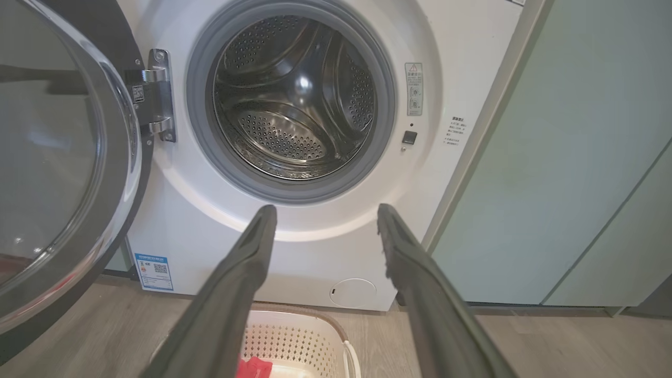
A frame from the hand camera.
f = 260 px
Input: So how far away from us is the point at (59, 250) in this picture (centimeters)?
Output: About 24.7 cm from the camera.
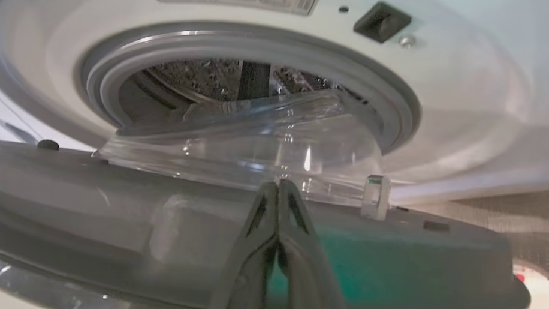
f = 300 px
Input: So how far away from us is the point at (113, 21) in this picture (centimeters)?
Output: About 16.5 cm from the camera.
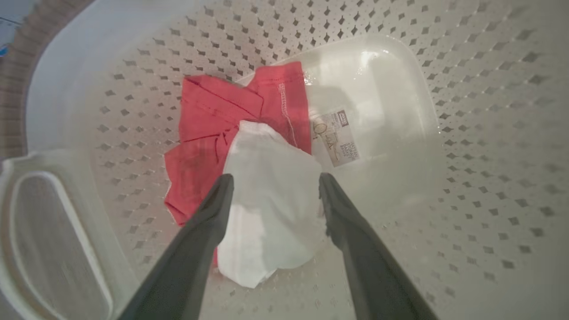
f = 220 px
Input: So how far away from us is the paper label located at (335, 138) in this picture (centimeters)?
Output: About 23.9 cm from the camera.
